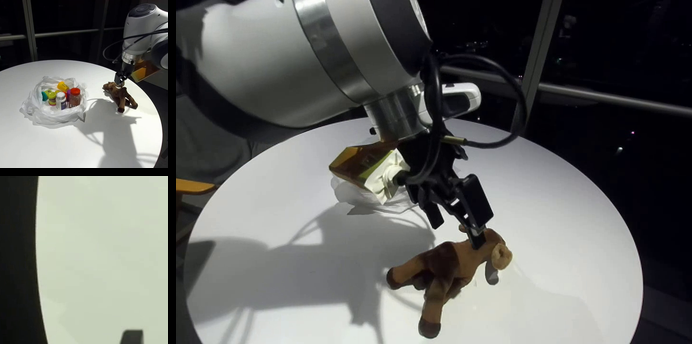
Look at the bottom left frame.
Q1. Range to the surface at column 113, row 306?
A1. I'd say 14.8 inches.

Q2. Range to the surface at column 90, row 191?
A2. I'd say 13.0 inches.

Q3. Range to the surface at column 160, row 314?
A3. I'd say 13.7 inches.

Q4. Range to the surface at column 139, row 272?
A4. I'd say 13.4 inches.

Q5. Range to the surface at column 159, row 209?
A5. I'd say 11.9 inches.

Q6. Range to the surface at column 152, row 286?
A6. I'd say 13.4 inches.

